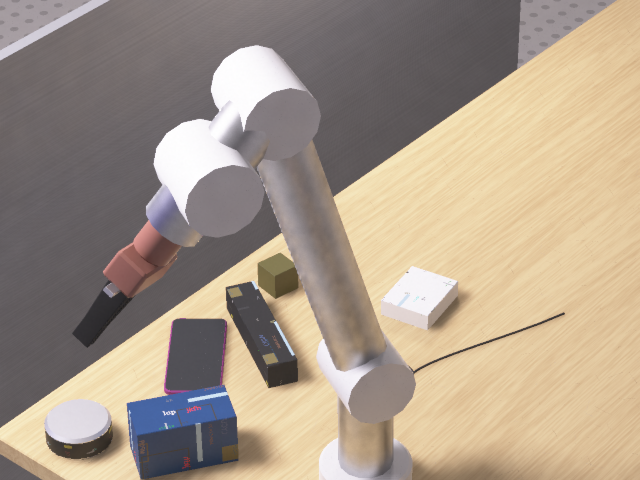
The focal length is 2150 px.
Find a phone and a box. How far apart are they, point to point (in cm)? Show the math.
Phone: at (195, 354), depth ≈ 287.1 cm
Box: at (182, 431), depth ≈ 265.7 cm
Gap across the image ≈ 8.4 cm
Depth gap = 287.1 − 265.7 = 21.4 cm
Distance = √(gap across the image² + depth gap²) = √(8.4² + 21.4²) = 23.0 cm
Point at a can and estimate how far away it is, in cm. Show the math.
Position in the image: (78, 429)
Edge pixels: (45, 432), (111, 426)
Span in pixels = √((111 − 45)² + (432 − 426)²) = 66 px
Real span ≈ 8.4 cm
Depth = focal length × real span / span in pixels = 2150 × 8.4 / 66 = 273.6 cm
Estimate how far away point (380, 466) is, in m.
2.625
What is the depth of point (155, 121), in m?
3.307
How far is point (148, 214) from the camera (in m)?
2.269
